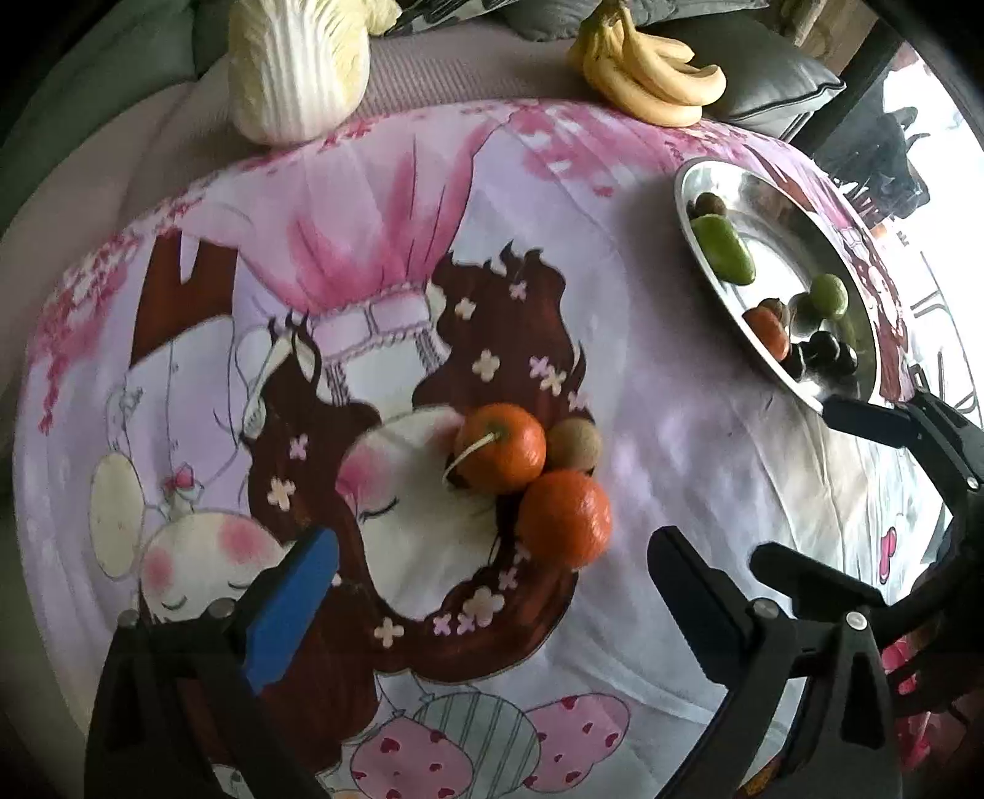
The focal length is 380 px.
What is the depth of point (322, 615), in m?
0.141
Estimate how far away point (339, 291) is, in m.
0.177
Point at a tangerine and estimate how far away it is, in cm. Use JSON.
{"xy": [565, 511], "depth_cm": 13.8}
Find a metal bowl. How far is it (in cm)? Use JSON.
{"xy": [791, 251], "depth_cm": 24.6}
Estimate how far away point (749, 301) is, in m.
0.217
